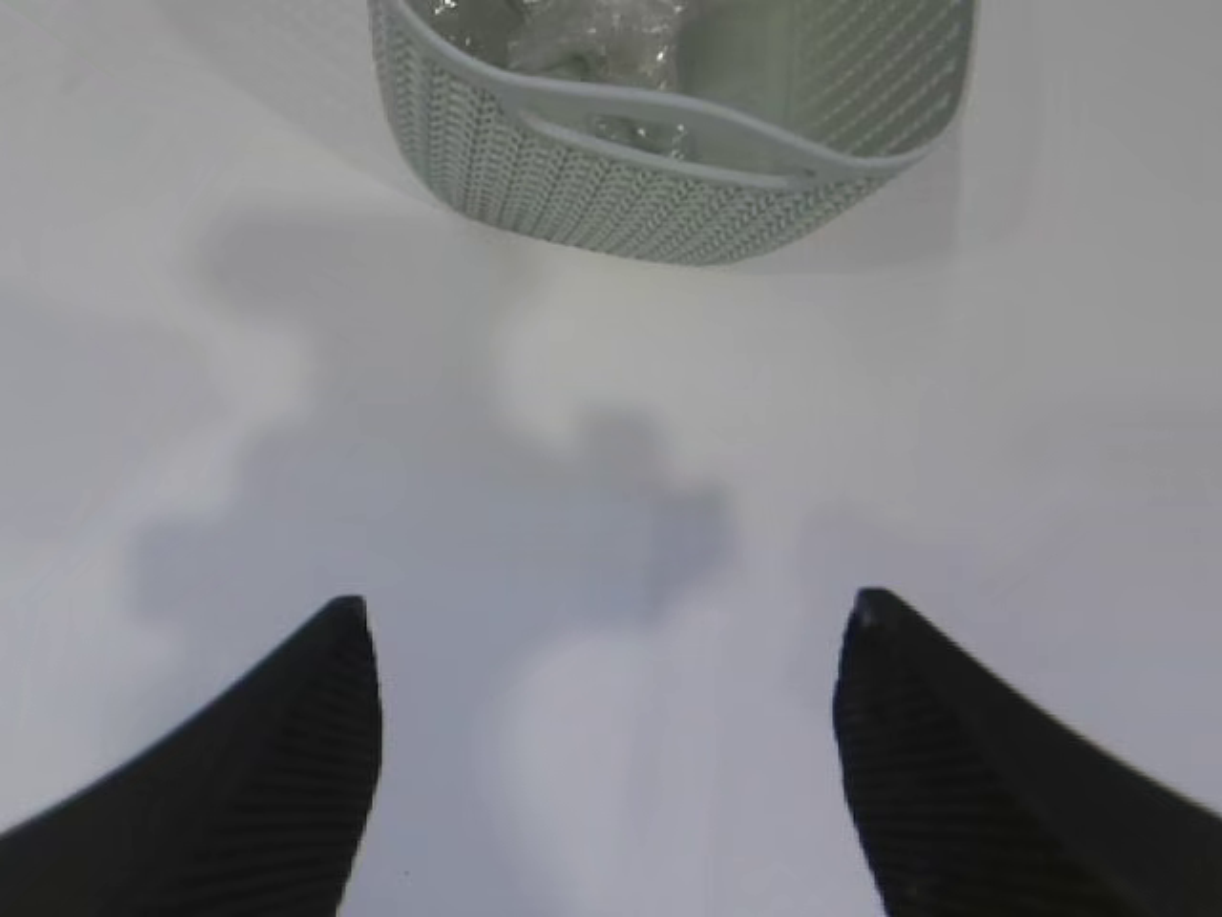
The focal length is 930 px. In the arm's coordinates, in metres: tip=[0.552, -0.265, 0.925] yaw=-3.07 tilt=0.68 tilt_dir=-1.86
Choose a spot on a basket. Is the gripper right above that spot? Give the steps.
Basket: pixel (652, 191)
Going straight down, the gripper lands at: (457, 617)
Offset right in the picture ≈ 0.039 m
Offset up in the picture ≈ 0.104 m
Picture right, in the arm's axes = (cos(yaw), sin(yaw)) = (cos(-3.07), sin(-3.07)) = (-0.997, -0.072)
Picture up, in the arm's axes = (-sin(yaw), cos(yaw)) = (0.072, -0.997)
Move = offset right × picture right + offset up × picture up = 0.039 × (-0.997, -0.072) + 0.104 × (0.072, -0.997) = (-0.031, -0.106) m
Target = tip + move = (0.552, -0.265) + (-0.031, -0.106) = (0.521, -0.371) m
Distance to move = √((-0.031)² + (-0.106)²) = 0.110 m
Lined up (within 0.02 m)? 0.110 ≥ 0.02, so no
